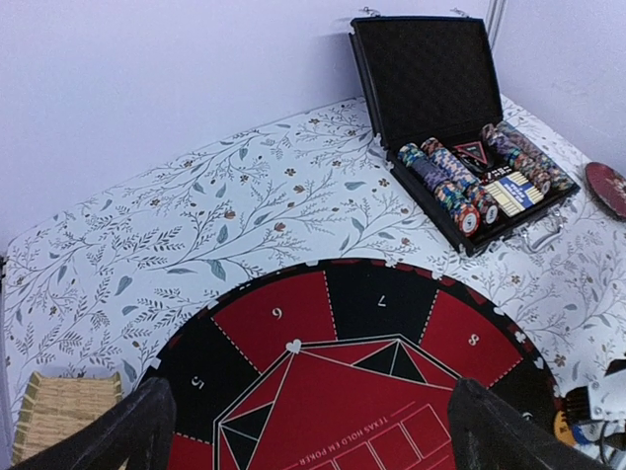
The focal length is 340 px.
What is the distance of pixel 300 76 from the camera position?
549mm

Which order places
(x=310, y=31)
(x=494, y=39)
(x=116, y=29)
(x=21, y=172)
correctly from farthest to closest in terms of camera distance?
(x=494, y=39) > (x=310, y=31) > (x=21, y=172) > (x=116, y=29)

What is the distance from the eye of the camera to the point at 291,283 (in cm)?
38.5

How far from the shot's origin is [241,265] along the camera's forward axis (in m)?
0.40

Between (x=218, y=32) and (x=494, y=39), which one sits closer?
(x=218, y=32)

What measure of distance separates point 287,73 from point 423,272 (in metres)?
0.39

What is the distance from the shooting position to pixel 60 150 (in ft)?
1.31

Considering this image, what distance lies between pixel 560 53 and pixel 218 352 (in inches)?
34.98

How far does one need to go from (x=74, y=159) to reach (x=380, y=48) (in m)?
0.50

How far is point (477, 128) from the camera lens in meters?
0.54

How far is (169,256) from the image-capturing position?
1.346 feet

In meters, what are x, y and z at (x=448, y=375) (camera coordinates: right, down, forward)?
(0.142, 0.148, 0.313)

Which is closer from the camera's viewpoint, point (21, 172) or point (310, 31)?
point (21, 172)

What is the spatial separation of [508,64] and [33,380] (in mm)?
1108

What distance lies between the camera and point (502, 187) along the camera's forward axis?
1.481 ft

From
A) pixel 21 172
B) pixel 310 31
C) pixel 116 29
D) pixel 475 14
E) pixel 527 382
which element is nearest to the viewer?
pixel 527 382

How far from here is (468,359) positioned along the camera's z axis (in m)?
0.32

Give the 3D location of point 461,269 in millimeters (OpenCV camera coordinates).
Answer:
(188, 43, 397)

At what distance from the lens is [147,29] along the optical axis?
1.181ft

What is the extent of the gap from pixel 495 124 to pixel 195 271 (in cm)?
56.5

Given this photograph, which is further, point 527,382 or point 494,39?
point 494,39

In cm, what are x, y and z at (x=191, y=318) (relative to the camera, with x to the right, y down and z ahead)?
(-13.7, 9.4, 35.5)

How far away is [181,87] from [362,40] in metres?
0.28
